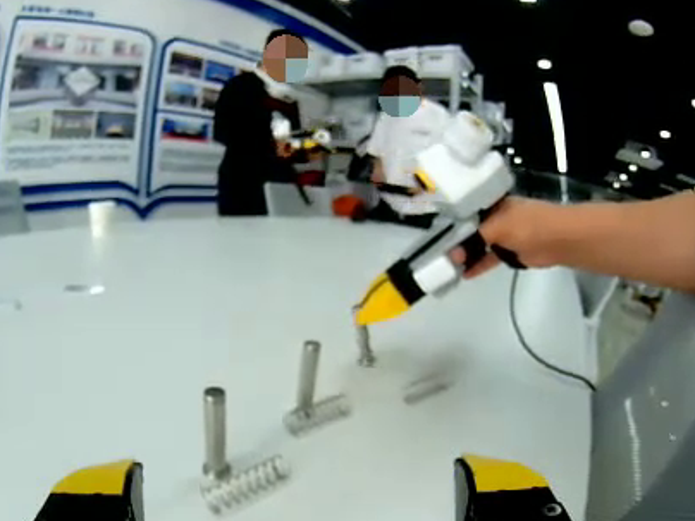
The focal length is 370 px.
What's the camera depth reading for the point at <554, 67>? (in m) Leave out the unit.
3.380

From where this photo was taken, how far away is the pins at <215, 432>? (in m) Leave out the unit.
0.164

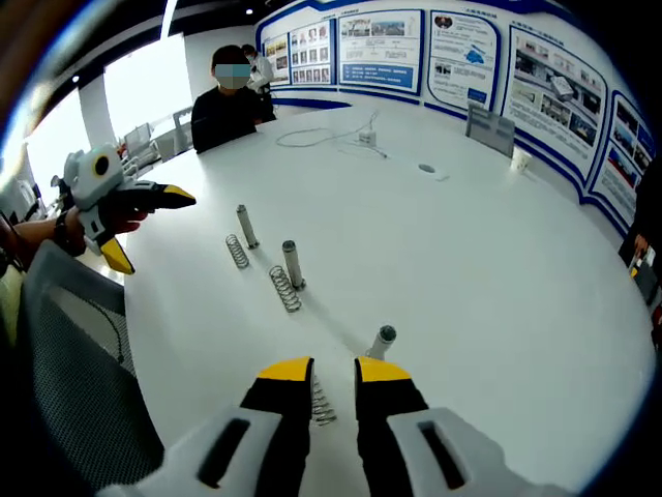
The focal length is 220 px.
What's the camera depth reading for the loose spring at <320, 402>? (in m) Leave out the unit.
0.143

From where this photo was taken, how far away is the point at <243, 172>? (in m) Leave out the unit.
0.411

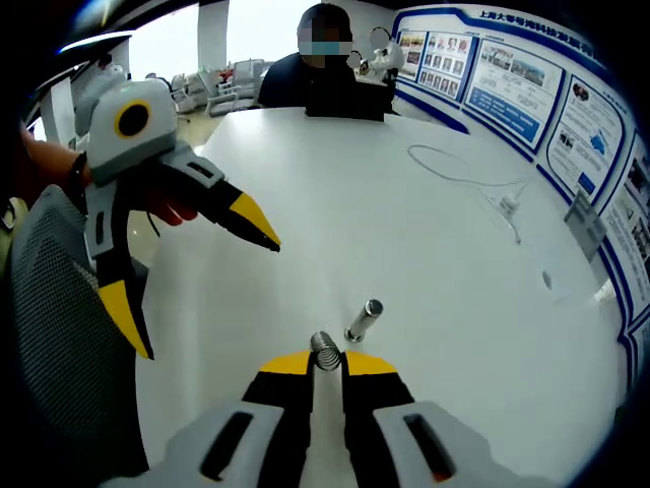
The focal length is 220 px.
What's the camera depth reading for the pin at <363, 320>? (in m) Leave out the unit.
0.130

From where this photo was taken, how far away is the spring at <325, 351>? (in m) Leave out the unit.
0.118

